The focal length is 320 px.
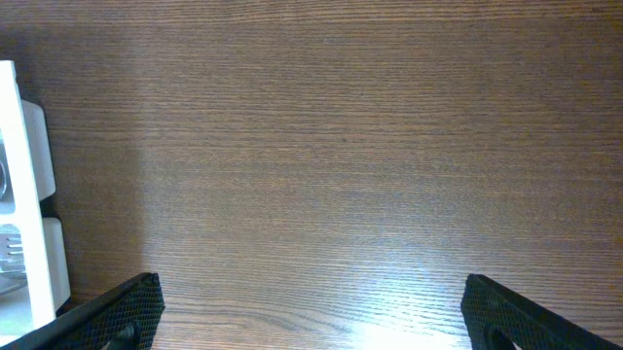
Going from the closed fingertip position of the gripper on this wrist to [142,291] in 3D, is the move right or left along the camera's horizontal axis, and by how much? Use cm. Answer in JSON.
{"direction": "left", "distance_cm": 4.5}

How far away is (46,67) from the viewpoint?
276 millimetres

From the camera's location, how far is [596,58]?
9.78 inches

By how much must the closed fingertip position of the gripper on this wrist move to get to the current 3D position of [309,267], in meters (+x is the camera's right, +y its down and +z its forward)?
(0.001, 0.050, 0.190)

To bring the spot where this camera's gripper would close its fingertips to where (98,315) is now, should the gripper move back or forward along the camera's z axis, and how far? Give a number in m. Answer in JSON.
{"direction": "back", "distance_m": 0.026}

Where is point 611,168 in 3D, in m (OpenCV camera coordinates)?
(0.250, -0.004, 0.258)

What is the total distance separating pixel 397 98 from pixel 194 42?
0.177 m

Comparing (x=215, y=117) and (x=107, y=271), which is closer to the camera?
(x=215, y=117)

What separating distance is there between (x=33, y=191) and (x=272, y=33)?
0.222 metres

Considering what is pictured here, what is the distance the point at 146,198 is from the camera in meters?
0.286

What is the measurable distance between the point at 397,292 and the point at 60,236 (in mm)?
313

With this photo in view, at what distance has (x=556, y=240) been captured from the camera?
0.882 ft

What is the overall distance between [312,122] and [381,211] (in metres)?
0.096

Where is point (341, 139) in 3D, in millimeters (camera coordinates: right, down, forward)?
(28, -29, 269)

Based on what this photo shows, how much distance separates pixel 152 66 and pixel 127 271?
191mm

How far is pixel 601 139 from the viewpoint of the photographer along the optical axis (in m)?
0.256

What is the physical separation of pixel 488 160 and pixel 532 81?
0.072 m

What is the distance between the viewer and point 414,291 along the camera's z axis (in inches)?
11.11

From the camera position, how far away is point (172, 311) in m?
0.299

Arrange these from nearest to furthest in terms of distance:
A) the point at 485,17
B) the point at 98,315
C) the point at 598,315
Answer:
the point at 98,315 → the point at 485,17 → the point at 598,315

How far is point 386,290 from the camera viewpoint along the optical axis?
284 millimetres

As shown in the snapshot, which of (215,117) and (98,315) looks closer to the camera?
(98,315)

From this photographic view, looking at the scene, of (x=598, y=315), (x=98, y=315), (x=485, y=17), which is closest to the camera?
(x=98, y=315)

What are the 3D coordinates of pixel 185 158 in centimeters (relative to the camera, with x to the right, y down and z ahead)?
(-10.9, -1.3, 27.9)

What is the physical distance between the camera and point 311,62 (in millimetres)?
262

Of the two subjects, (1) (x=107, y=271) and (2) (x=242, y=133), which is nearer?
(2) (x=242, y=133)

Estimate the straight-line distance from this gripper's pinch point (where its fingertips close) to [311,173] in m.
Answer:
0.183
